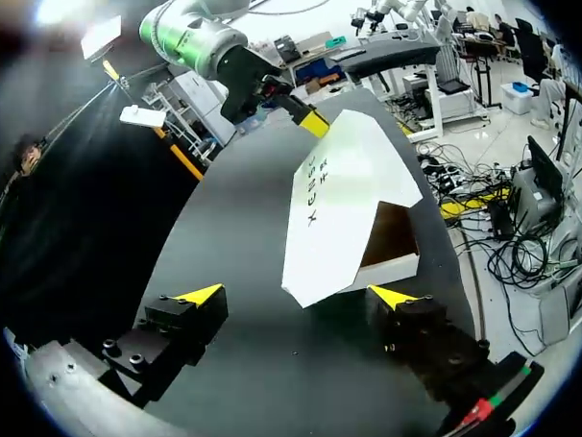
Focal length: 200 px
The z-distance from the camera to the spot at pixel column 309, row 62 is 3353 mm.
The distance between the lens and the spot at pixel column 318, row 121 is 257 mm.
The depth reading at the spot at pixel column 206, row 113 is 3528 mm.
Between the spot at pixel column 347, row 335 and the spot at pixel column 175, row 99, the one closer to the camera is the spot at pixel column 347, row 335.
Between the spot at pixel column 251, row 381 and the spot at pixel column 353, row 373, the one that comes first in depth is the spot at pixel column 353, row 373.
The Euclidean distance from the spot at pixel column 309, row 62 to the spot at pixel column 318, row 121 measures 4430 mm.
